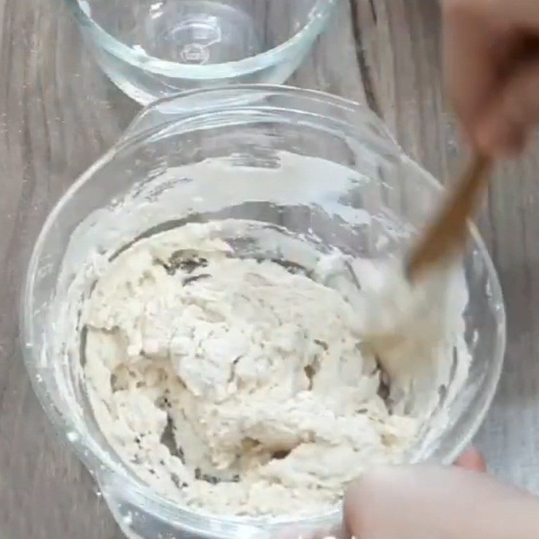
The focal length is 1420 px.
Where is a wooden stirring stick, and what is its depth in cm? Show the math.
Pixel: (450, 221)
Opposite edges: (412, 281), (488, 157)
Size in pixels = sqrt((488 - 412)**2 + (281 - 157)**2) = 145 px
Real size ~ 6.4 cm
Depth = focal length * real size / size in pixels = 1420 * 6.4 / 145 = 62.7 cm
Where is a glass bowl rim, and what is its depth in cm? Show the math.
Pixel: (120, 471)
Opposite edges: (53, 424), (474, 226)
Size in pixels = sqrt((474 - 53)**2 + (424 - 226)**2) = 465 px
Real size ~ 21.2 cm
Depth = focal length * real size / size in pixels = 1420 * 21.2 / 465 = 64.7 cm
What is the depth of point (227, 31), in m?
0.83
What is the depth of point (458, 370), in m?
0.69
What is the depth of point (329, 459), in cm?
70.3
